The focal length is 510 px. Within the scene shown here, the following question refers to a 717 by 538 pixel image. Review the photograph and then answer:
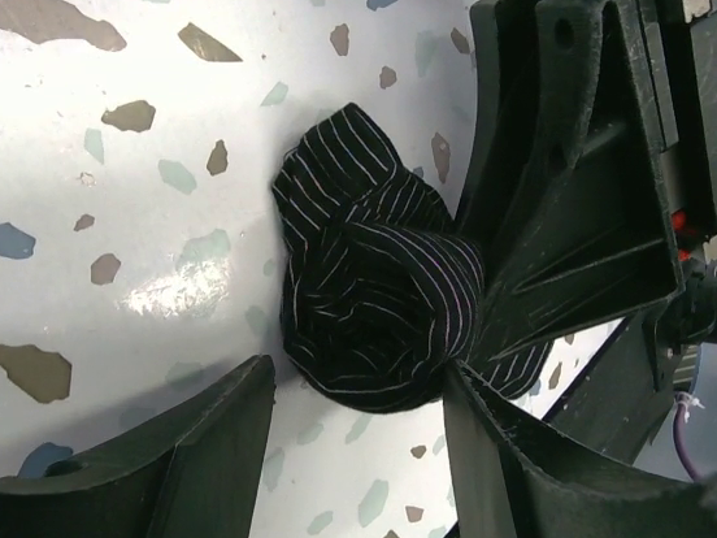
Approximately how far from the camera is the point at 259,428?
130 mm

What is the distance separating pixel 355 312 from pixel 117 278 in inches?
2.57

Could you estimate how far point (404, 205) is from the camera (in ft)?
0.588

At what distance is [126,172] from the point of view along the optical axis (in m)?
0.133

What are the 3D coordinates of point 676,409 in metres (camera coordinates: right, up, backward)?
(0.302, -0.134, -0.458)

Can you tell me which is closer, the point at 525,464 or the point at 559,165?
the point at 525,464

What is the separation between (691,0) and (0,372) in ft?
0.593

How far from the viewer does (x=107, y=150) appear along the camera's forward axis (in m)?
0.130

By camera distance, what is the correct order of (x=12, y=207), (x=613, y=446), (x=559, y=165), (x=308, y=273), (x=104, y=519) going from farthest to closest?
1. (x=613, y=446)
2. (x=308, y=273)
3. (x=559, y=165)
4. (x=12, y=207)
5. (x=104, y=519)

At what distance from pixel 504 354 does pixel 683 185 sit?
3.05 inches

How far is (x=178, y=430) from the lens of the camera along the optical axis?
0.091 m

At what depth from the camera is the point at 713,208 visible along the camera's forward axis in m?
0.147

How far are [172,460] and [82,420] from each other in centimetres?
6.6

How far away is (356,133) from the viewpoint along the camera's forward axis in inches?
6.82

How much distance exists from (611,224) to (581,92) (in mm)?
52

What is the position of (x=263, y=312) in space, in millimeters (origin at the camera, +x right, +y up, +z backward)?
(-30, -14, -163)

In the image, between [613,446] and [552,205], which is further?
[613,446]

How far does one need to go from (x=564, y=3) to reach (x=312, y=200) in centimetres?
8.9

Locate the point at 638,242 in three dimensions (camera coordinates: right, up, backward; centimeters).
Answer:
(8.7, 0.8, -15.3)

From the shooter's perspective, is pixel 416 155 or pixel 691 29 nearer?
pixel 691 29

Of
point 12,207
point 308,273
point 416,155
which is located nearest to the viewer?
point 12,207

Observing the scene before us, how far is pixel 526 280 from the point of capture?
0.163 metres

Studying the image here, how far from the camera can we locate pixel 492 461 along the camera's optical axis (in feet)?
0.271
